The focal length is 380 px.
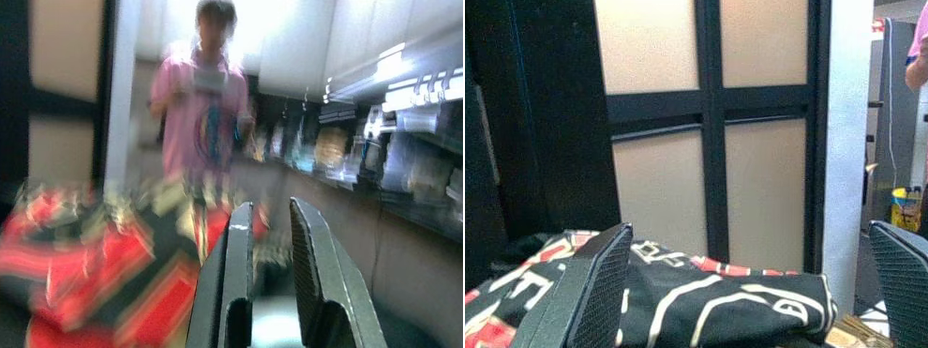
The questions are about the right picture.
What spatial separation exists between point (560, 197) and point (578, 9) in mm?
208

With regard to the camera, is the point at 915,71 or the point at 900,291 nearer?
the point at 900,291

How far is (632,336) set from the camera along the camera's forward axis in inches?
8.11

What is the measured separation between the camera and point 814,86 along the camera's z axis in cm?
98.1

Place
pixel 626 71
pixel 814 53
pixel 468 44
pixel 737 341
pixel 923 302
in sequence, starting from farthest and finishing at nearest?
pixel 814 53 > pixel 626 71 > pixel 468 44 > pixel 737 341 > pixel 923 302

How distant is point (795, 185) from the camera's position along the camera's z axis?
1009mm

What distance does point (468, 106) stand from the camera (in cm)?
36.2

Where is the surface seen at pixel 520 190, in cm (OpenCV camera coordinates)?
(-18.7, 1.8, 40.6)

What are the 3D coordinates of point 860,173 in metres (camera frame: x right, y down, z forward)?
(0.484, -0.002, 1.085)

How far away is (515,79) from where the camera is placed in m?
0.390

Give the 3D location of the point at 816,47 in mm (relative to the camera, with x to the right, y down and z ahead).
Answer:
(307, -323, 960)

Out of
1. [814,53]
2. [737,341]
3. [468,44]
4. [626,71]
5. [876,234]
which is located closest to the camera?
[876,234]

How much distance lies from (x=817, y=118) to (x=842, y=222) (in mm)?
320

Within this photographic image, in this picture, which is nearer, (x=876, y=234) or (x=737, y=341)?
(x=876, y=234)

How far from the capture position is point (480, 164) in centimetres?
37.5

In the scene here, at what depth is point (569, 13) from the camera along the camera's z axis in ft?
1.360

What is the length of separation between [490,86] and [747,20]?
0.648m

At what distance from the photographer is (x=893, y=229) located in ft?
0.329

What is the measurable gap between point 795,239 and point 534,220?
783mm

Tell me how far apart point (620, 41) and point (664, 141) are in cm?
21.5

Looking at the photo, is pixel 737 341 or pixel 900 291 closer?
pixel 900 291

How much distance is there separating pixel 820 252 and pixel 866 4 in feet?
2.252

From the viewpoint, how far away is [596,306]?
8.0cm
